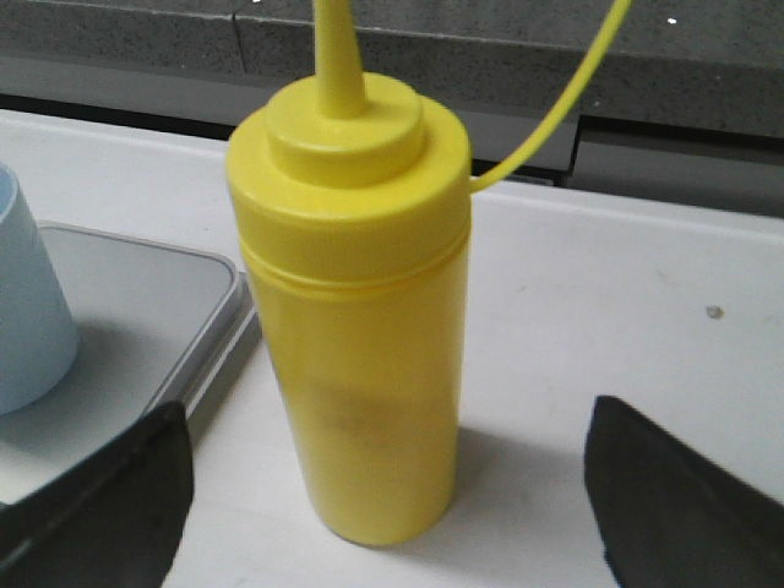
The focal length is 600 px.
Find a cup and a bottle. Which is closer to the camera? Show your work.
Cup: pixel (39, 336), depth ≈ 23.4 cm
Bottle: pixel (349, 170), depth ≈ 13.0 cm
Compare the depths: 13.0 < 23.4
Closer: bottle
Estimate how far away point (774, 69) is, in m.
0.311
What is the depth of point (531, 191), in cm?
40.1
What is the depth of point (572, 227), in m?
0.374
